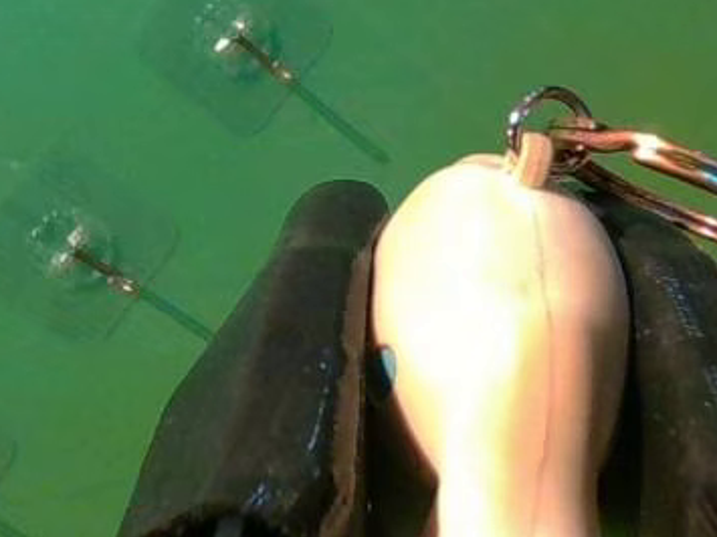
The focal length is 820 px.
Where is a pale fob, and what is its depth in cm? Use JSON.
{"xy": [499, 299], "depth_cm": 6.7}
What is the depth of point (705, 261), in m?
0.076
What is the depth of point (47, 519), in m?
0.297
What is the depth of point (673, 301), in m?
0.070
